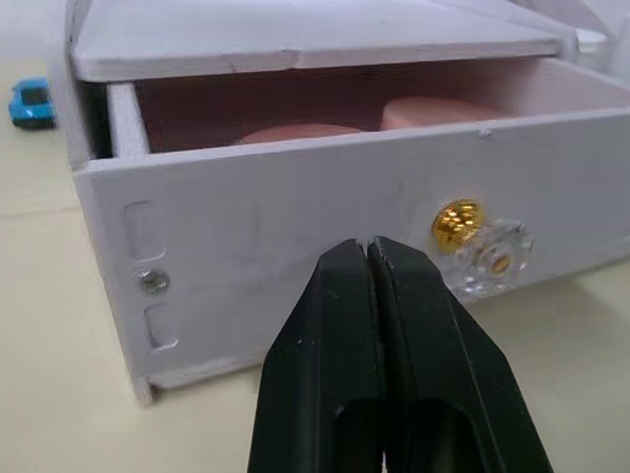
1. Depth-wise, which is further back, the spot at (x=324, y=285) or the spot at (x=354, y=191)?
The spot at (x=354, y=191).
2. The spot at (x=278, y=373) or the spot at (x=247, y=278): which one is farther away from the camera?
The spot at (x=247, y=278).
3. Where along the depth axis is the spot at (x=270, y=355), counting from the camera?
70 millimeters.
